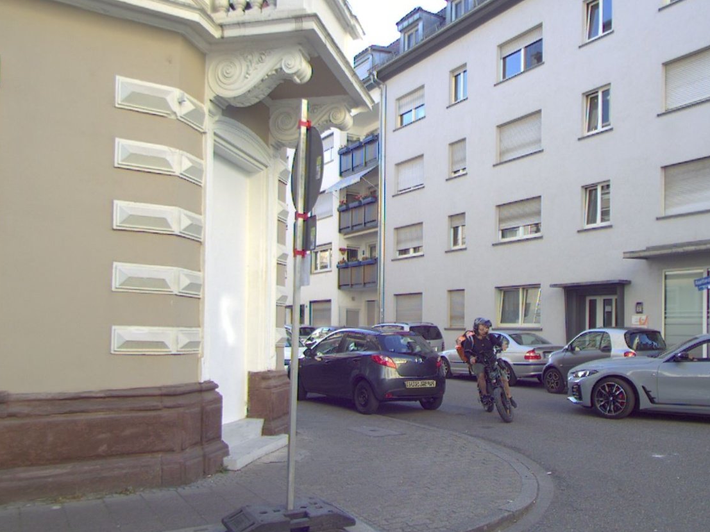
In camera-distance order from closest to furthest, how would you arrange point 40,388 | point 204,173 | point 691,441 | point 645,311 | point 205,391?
point 40,388
point 205,391
point 204,173
point 691,441
point 645,311

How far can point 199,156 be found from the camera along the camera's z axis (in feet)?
21.6

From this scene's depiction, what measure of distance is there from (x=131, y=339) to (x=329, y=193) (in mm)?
27501

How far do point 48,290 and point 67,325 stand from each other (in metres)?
0.33

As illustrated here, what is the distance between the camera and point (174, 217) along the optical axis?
6089 millimetres

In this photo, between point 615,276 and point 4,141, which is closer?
point 4,141

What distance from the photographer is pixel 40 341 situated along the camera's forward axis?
18.0 ft

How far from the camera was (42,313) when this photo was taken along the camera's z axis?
18.1 ft

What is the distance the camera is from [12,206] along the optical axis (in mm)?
5478

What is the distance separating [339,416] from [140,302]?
15.6 feet

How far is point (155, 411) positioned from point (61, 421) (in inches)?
30.1

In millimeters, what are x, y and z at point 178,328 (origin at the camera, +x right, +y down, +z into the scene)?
(-1682, 585, 6139)

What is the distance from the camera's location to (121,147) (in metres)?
5.88

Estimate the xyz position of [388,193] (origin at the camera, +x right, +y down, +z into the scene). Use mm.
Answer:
(1547, -3019, 28127)

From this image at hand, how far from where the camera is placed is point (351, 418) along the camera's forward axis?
9.94 m

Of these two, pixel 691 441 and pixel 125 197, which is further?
pixel 691 441

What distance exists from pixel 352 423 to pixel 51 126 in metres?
5.52

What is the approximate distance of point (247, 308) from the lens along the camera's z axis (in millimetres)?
8060

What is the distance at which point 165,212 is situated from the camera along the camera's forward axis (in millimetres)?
6007

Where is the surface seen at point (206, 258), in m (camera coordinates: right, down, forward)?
(-1.65, -0.07, 7.21)

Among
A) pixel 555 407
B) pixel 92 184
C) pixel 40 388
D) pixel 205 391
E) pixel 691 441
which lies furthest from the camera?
pixel 555 407

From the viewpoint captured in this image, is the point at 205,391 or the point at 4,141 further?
the point at 205,391

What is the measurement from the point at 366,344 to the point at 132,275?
18.6 feet
